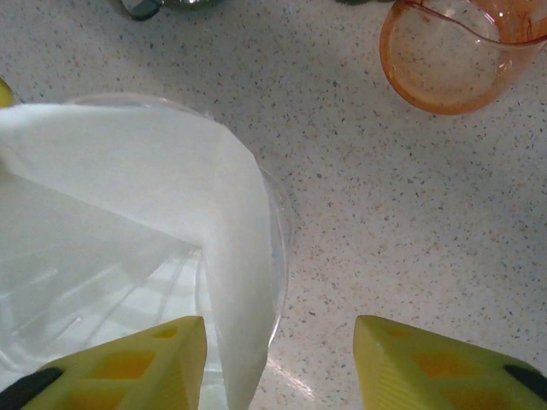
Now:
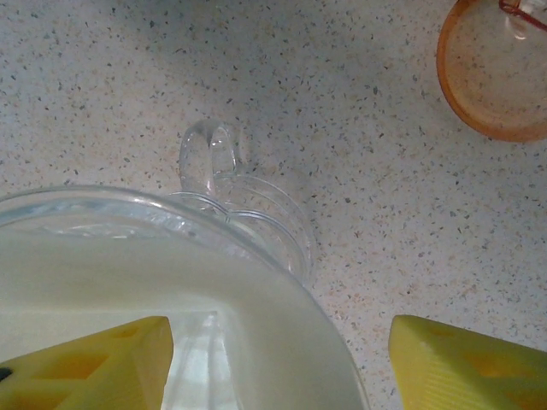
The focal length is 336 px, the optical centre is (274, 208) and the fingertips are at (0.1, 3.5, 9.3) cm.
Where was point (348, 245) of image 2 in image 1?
[323, 214]
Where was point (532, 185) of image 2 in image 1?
[475, 152]
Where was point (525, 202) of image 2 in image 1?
[470, 166]
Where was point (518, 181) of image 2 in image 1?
[462, 149]
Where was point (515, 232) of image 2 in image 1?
[465, 193]
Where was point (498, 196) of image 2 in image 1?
[447, 164]
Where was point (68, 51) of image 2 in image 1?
[85, 71]
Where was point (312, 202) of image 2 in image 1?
[289, 179]
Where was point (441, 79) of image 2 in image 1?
[386, 70]
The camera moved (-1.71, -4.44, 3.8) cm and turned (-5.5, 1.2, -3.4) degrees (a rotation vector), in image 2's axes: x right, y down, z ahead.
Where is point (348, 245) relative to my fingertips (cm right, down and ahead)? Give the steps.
Same point in image 1: (323, 214)
Lens distortion: small
With the camera's turn undone = (323, 214) rotated by (5.5, -1.2, 3.4) degrees = (316, 184)
Shift in y = 184 - 245 = -61 px
Pixels from centre = 184 - 208 = -24 px
Depth = (focal length · move down - pixels from centre · move ahead) / shift = (336 · (-4.44) - (-24) · 3.8) / (-61) = (-1491.84 - (-91.2)) / (-61) = -1400.64 / (-61) = 23.0 cm
Right of the camera = (x - centre x) · depth / focal length = (348 - 274) · 23.0 / 336 = 5.1 cm
Down from the camera = (y - centre y) · depth / focal length = (245 - 208) · 23.0 / 336 = 2.5 cm
Offset = (right, down, depth) - fingertips = (5.1, 2.5, 23.0) - (0.1, 3.5, 9.3) = (5.0, -1.0, 13.7) cm
Would the fingertips close on that exact spot? no
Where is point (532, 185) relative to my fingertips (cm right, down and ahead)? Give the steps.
Same point in image 1: (475, 152)
Lens distortion: small
With the camera's turn undone = (475, 152) rotated by (5.5, -1.2, 3.4) degrees = (473, 131)
Shift in x = 473 - 532 = -59 px
Pixels from centre = 473 - 274 = 199 px
Depth = (focal length · move right - pixels from centre · move ahead) / shift = (336 · (-1.71) - 199 · 3.8) / (-59) = (-574.56 - 756.2) / (-59) = -1330.76 / (-59) = 22.6 cm
Right of the camera ≈ 17.7 cm
Down from the camera ≈ -1.5 cm
Offset = (right, down, depth) - fingertips = (17.7, -1.5, 22.6) - (0.1, 3.5, 9.3) = (17.6, -5.0, 13.3) cm
Would the fingertips close on that exact spot? no
